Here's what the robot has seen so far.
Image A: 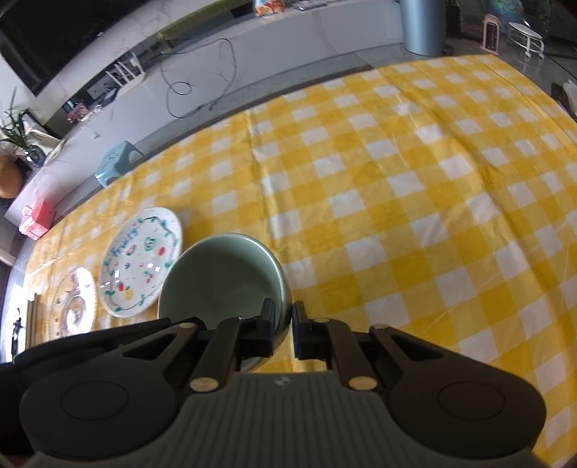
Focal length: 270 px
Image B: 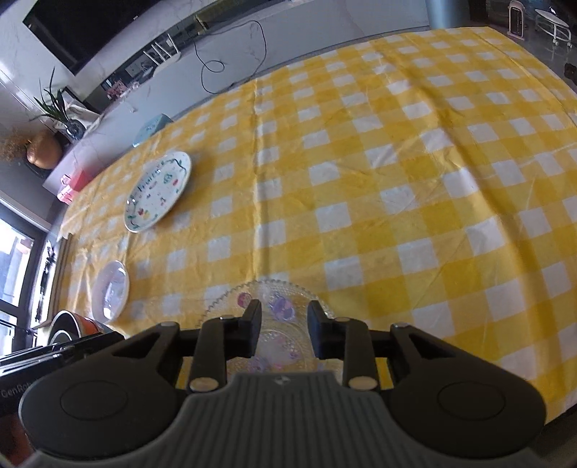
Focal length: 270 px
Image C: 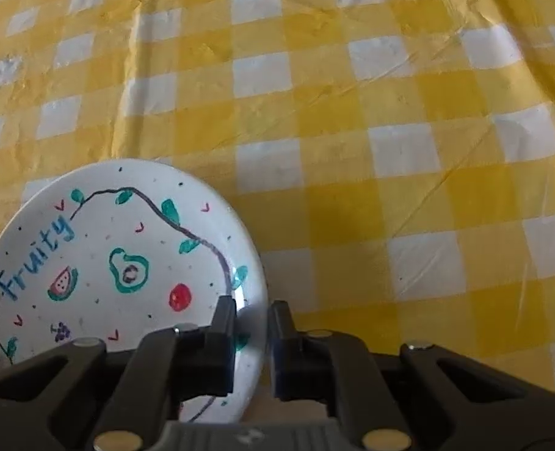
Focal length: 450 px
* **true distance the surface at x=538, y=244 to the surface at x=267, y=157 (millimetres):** 131
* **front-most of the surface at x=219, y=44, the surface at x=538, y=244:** surface at x=538, y=244
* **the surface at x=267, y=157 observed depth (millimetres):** 213
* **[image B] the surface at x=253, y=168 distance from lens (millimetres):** 318
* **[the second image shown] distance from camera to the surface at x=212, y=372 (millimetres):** 61
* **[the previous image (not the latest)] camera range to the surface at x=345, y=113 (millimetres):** 302
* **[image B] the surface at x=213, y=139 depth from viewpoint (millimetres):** 386
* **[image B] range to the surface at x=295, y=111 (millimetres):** 340
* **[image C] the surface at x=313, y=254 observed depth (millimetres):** 193
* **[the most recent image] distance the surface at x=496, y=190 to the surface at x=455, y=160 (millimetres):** 23
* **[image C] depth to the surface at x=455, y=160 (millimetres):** 197
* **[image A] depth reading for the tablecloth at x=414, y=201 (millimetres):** 232
